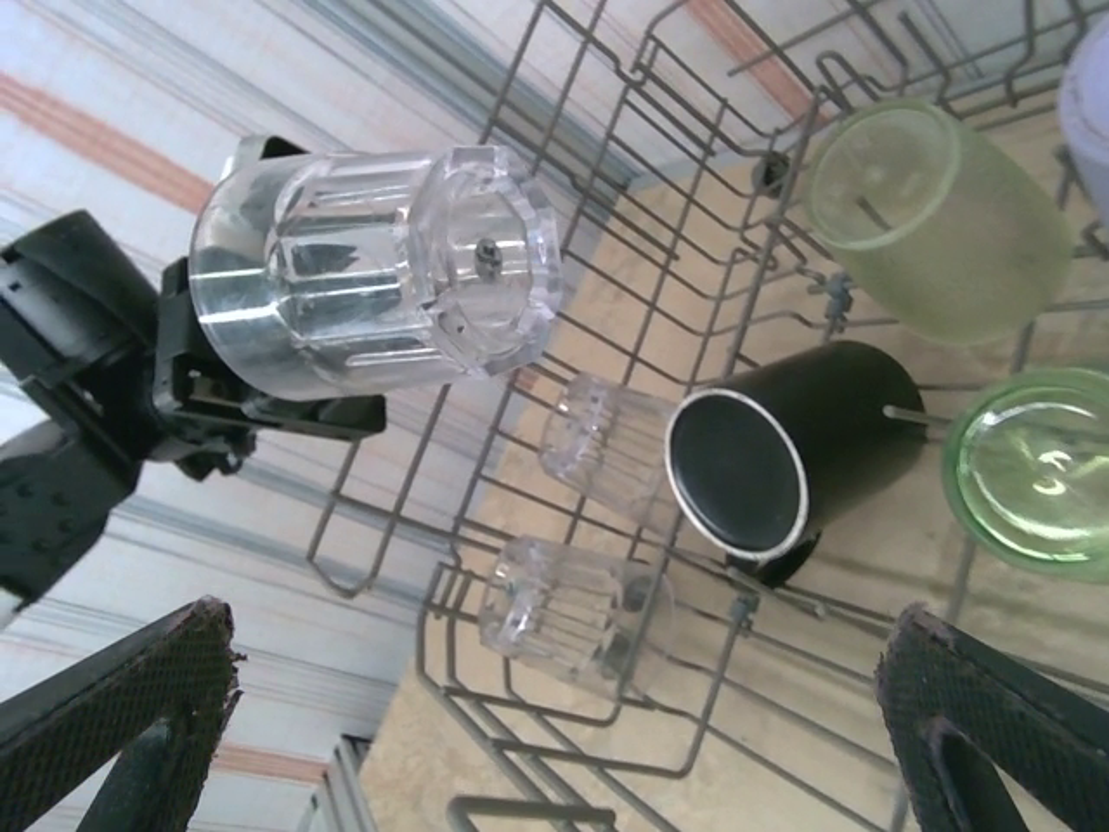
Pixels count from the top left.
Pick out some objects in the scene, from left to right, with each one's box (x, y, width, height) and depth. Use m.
metal dish rack: [385, 0, 724, 832], 0.455 m
black cup: [665, 341, 260, 221], 0.287 m
green glass: [943, 367, 166, 215], 0.206 m

